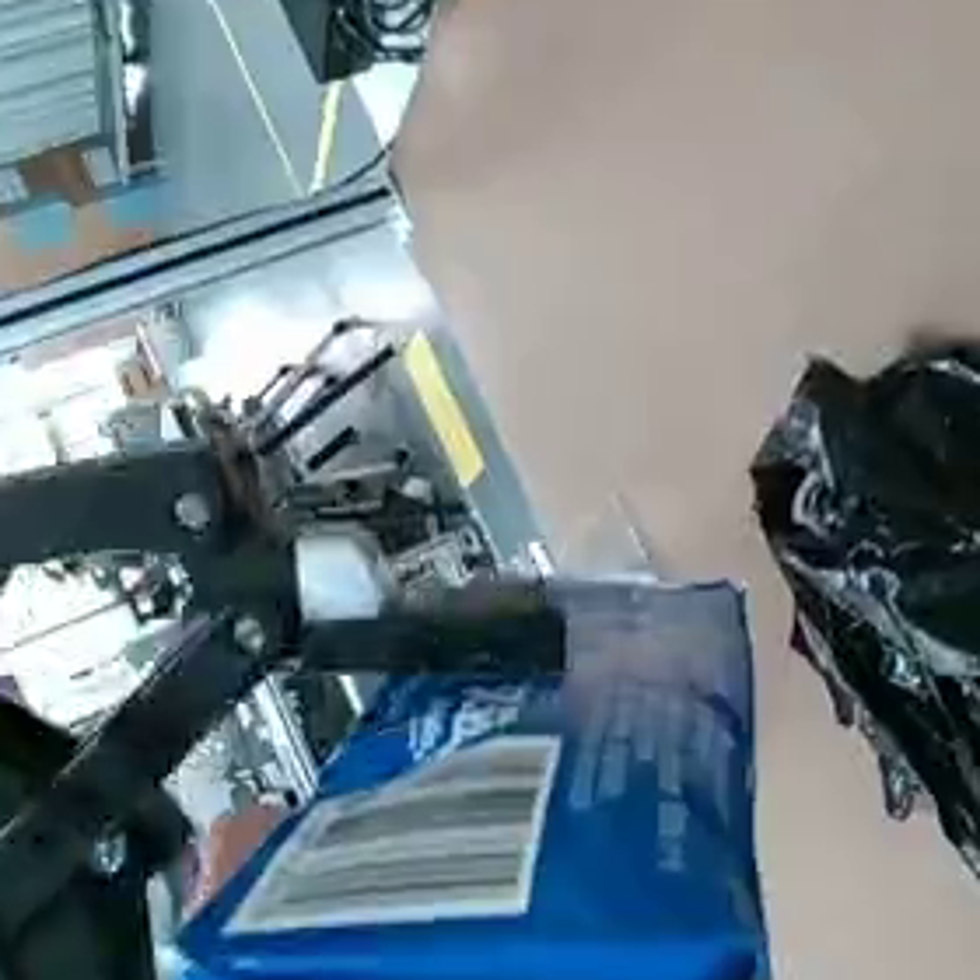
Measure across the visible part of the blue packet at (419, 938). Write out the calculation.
True size: about 4.5 cm
Edges: (185, 945), (762, 929)
Size in pixels = sqrt((762 - 185)^2 + (945 - 929)^2) = 577 px
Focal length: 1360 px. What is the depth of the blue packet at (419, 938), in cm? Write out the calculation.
Distance = focal length * true size / size in pixels = 1360 * 4.5 / 577 = 10.6 cm
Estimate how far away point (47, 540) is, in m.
0.20
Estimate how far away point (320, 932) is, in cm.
10.4
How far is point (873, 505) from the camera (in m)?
0.60
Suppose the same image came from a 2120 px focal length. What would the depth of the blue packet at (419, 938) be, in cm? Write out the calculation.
Distance = focal length * true size / size in pixels = 2120 * 4.5 / 577 = 16.5 cm
